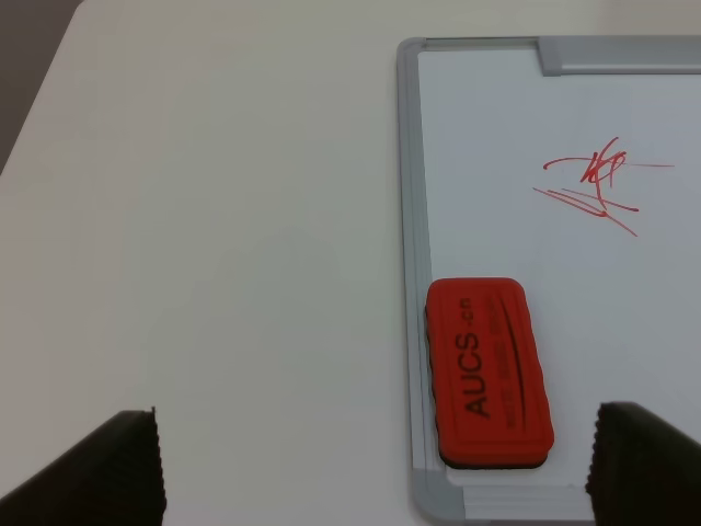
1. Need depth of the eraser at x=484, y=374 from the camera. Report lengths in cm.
~33.5 cm
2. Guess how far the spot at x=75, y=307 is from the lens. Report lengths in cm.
~38.4 cm
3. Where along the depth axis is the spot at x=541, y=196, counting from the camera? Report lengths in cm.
~43.6 cm
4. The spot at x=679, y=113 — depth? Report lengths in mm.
~485 mm
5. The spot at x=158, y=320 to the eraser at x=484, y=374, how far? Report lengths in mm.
~183 mm
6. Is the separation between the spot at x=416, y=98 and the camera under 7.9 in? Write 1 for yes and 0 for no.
0
